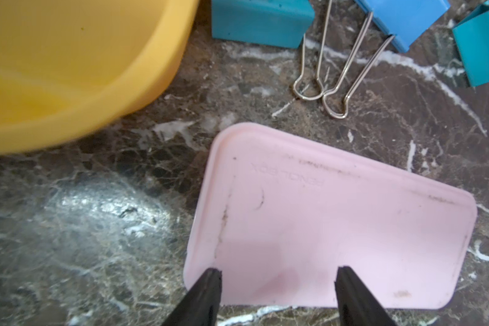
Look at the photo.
[request] The pink box at pixel [334, 227] and the yellow tray at pixel [78, 126]: distance? A rough figure will do.
[reply] Approx. 115 mm
[request] i wonder if the pink box at pixel [334, 227] is wider than 210 mm
Return a boolean.
[reply] False
[request] Say how far the clips at pixel [260, 22] is from the table at pixel [78, 216]. A rough figure will do.
[reply] Approx. 132 mm
[request] Work out how far the pink box at pixel [334, 227] is from the camera's viewpoint. A rough figure will do.
[reply] Approx. 119 mm
[request] What's the depth of the yellow tray at pixel [78, 126] in this frame? A rough figure will do.
[reply] Approx. 49 mm
